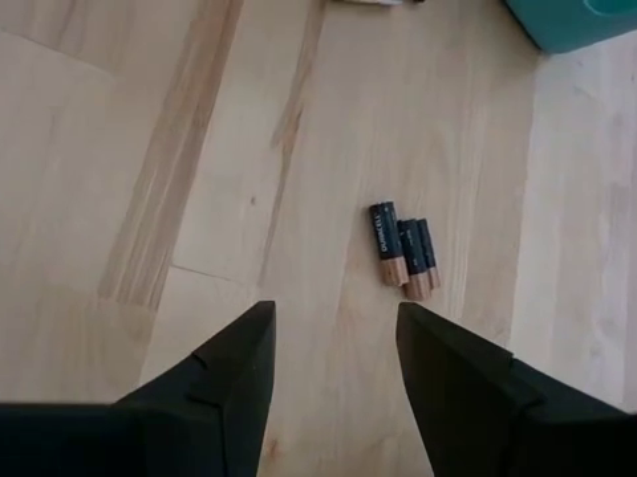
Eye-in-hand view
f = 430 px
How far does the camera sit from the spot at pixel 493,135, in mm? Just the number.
318

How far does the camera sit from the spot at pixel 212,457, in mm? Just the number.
53

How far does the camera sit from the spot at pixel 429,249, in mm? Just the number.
264

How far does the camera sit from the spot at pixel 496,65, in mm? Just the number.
329

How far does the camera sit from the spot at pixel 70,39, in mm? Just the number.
188

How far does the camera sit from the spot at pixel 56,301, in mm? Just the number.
175

